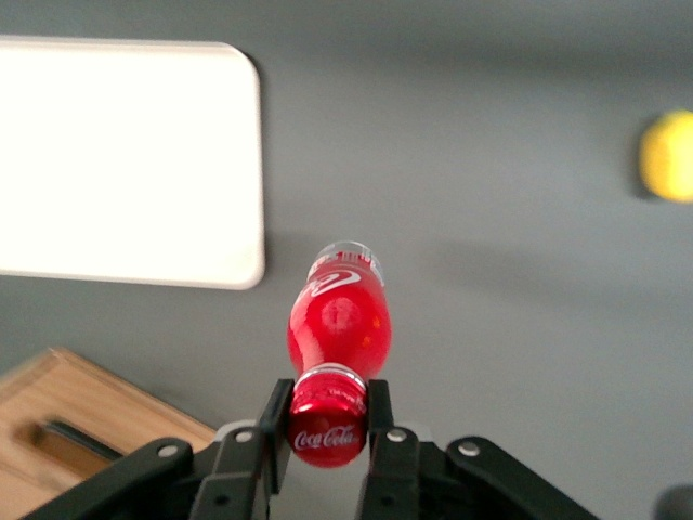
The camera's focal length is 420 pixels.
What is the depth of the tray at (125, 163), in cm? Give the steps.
Actual span ≈ 27.5 cm
Opposite edges: (128, 282), (136, 41)
Span in the image = √((136 - 128)² + (282 - 41)²) = 241 px
Depth = focal length · actual span / span in the image = 420 · 27.5 / 241 = 47.9 cm
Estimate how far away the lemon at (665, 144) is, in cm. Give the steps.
Actual span ≈ 8.8 cm
Opposite edges: (665, 114), (665, 198)
Span in the image = 198 - 114 = 84 px
Depth = focal length · actual span / span in the image = 420 · 8.8 / 84 = 44.0 cm
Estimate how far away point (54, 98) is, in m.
0.455
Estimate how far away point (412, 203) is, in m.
0.469
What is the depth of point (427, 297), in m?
0.502
